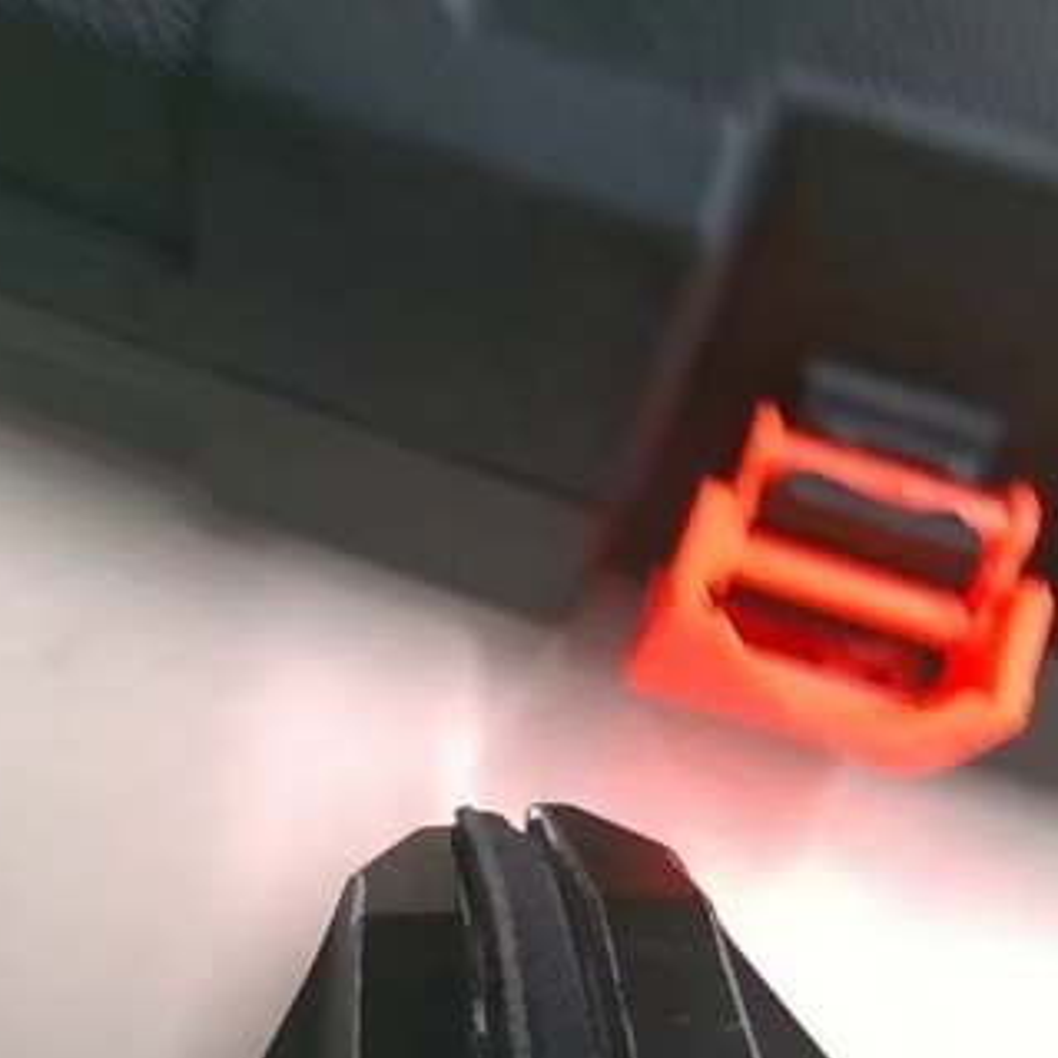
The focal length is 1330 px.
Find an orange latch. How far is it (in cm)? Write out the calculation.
Location: (980, 631)
Edge pixels: (682, 541), (1039, 653)
Span in pixels = sqrt((1039 - 682)^2 + (653 - 541)^2) = 374 px
Actual span ≈ 2.7 cm
Depth = focal length * actual span / span in pixels = 1330 * 2.7 / 374 = 9.6 cm
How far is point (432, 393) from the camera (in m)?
0.103
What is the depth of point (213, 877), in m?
0.110
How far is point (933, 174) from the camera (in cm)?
8.6
